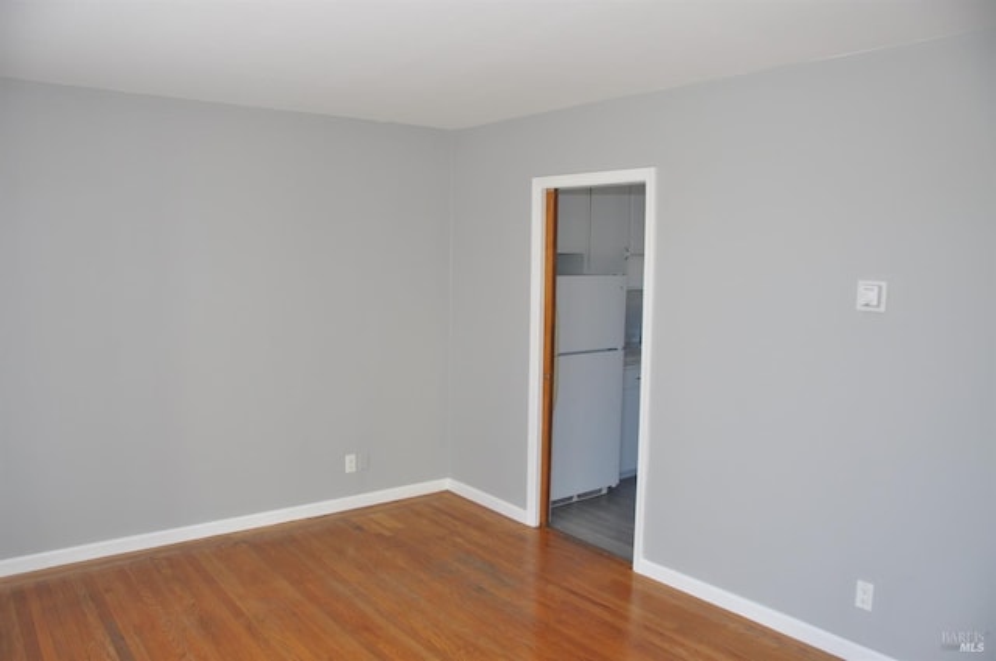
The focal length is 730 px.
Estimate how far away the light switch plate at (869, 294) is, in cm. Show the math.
Opposite edges: (871, 280), (871, 311)
Physical size ~ 12.9 cm
Size in pixels = 311 - 280 = 31 px
Distance from the camera = focal length * physical size / size in pixels = 730 * 12.9 / 31 = 303.8 cm
